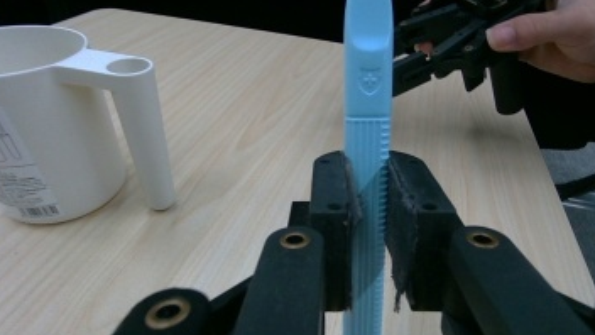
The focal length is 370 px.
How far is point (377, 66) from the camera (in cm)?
8.1
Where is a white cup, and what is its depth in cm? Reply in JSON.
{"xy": [51, 161], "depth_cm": 19.8}
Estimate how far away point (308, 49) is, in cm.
48.6
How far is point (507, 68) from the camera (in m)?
0.299
